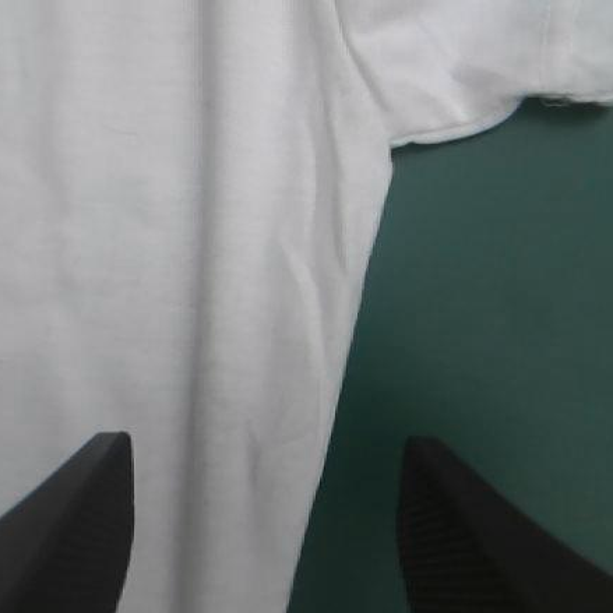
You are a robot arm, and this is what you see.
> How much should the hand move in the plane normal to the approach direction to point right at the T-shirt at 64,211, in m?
left 0.055 m; up 0.029 m
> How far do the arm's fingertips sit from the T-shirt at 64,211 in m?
approximately 0.105 m
